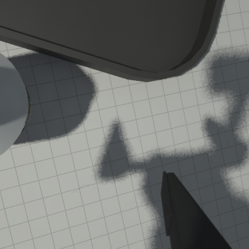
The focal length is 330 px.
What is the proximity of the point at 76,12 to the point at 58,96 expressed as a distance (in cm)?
7.2

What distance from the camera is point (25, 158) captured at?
0.909 feet

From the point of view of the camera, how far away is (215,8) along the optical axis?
28.8cm

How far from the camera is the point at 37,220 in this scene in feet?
0.923

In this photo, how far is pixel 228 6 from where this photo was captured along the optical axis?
31.9 cm

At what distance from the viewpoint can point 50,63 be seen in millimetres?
279

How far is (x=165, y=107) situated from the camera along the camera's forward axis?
0.306 metres

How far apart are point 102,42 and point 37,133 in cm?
9.5

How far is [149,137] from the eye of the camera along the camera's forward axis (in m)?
0.304

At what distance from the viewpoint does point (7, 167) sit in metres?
0.274

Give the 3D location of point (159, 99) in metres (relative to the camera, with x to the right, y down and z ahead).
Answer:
(0.032, -0.023, 0.305)

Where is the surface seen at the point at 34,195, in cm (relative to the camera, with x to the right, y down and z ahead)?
(-7.6, 5.9, 28.0)

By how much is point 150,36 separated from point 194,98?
7.0 centimetres

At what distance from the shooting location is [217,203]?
1.062 feet

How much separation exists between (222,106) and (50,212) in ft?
0.613

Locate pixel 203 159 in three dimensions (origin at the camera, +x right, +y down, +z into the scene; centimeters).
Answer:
(7.5, 3.4, 31.8)
